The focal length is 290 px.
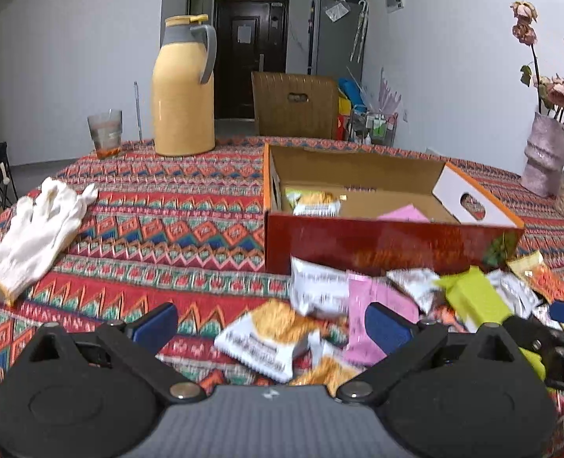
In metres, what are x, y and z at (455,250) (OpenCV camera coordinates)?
(0.193, 0.023, 0.286)

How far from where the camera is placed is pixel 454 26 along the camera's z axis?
3.612 feet

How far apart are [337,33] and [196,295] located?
3.200 metres

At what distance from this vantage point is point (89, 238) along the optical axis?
1.045 ft

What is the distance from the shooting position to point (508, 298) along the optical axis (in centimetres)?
25.4

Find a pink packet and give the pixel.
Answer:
(359, 316)

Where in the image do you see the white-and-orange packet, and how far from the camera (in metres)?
(273, 339), 0.202 metres

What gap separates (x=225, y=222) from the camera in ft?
1.218

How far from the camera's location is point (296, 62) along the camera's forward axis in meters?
4.273

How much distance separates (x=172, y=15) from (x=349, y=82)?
1.935 metres

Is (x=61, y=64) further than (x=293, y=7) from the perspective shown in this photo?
No

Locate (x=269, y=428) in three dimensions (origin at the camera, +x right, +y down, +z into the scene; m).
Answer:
(-0.002, 0.038, 0.047)

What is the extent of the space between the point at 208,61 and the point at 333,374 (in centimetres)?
56.3

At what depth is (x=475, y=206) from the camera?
0.392 metres

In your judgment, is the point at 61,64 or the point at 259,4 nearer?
the point at 61,64

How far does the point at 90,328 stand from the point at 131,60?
9.511 ft

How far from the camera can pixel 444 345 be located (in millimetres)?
82

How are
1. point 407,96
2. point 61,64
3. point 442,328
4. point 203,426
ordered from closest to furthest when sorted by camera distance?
1. point 203,426
2. point 442,328
3. point 407,96
4. point 61,64

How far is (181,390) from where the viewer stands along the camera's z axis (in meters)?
0.057
